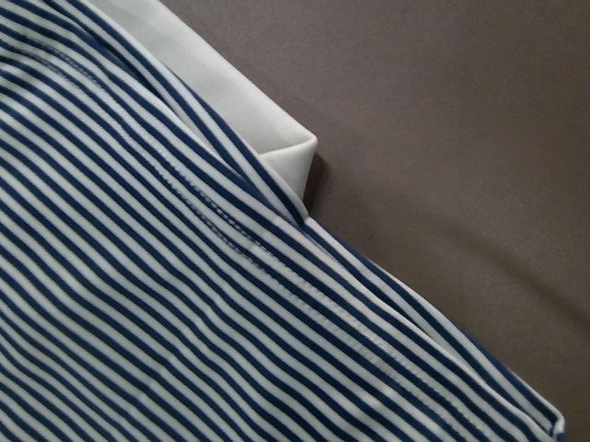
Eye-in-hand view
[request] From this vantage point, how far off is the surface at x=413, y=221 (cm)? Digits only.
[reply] 16.2
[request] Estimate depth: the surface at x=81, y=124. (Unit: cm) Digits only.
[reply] 16.7
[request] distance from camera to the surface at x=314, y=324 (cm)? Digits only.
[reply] 15.6
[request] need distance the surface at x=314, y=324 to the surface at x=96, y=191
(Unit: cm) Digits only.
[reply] 9.7
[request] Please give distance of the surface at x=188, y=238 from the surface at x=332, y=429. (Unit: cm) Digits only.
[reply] 8.8
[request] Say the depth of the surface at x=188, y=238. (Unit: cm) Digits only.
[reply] 16.1
